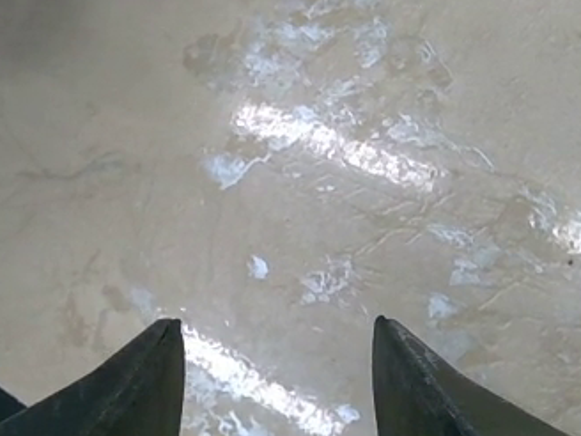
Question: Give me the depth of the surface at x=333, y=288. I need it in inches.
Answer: 10.9

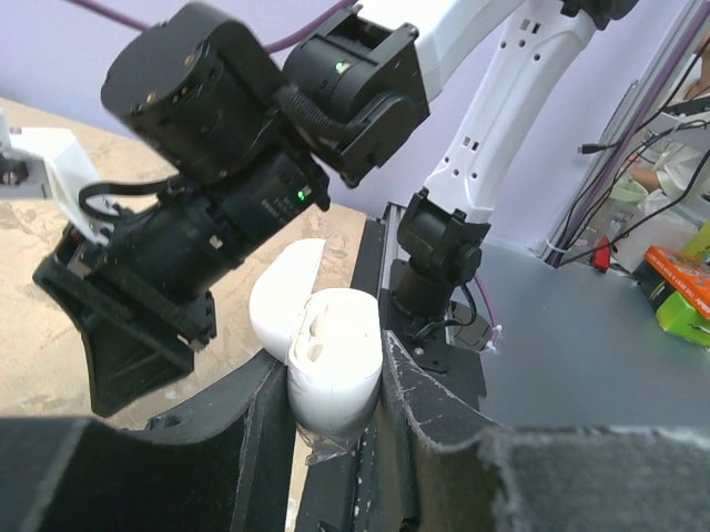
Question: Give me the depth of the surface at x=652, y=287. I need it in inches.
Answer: 29.0

